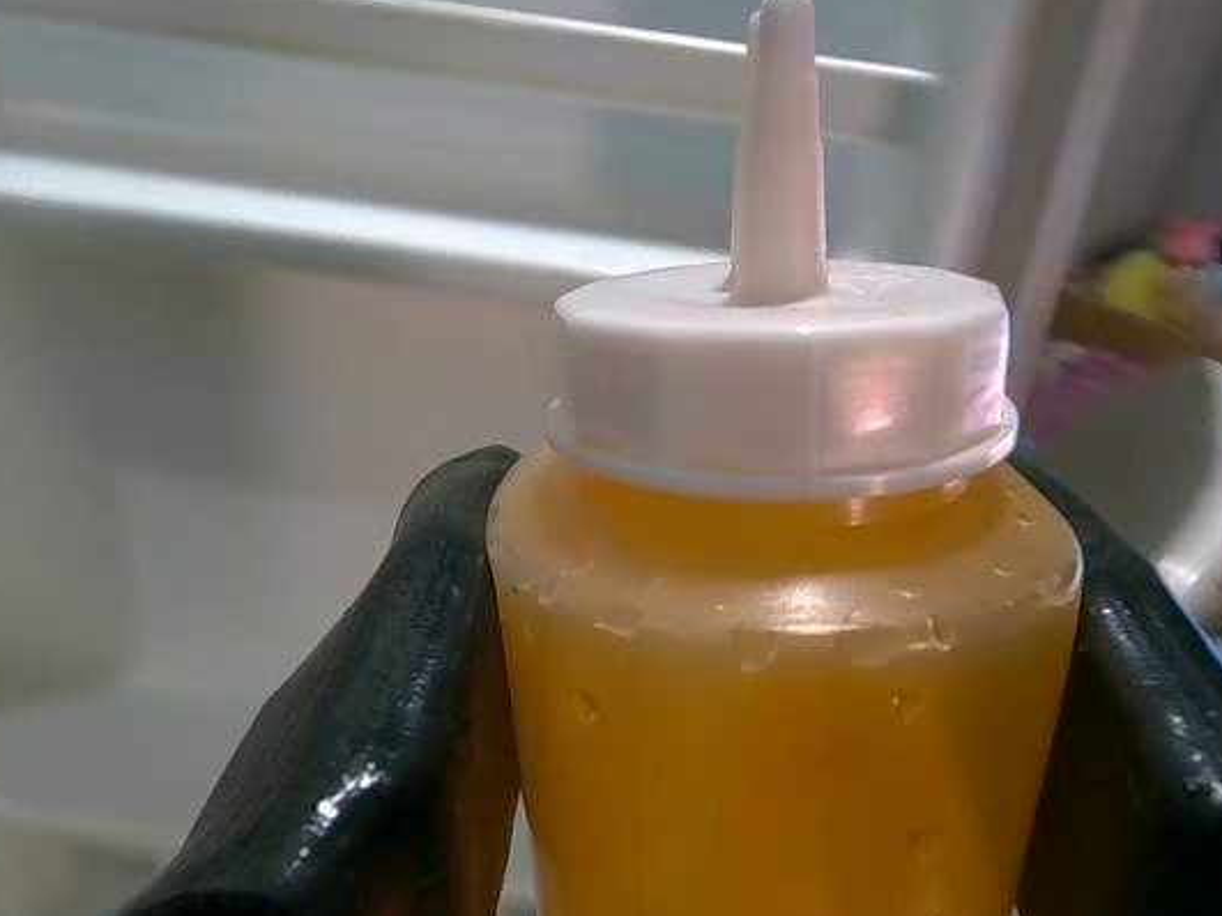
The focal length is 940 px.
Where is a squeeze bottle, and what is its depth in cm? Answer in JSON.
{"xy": [788, 594], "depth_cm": 5.9}
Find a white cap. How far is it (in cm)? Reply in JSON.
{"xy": [776, 373], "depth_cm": 5.8}
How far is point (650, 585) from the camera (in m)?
0.06
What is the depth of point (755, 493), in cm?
6.0
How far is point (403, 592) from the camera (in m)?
0.07
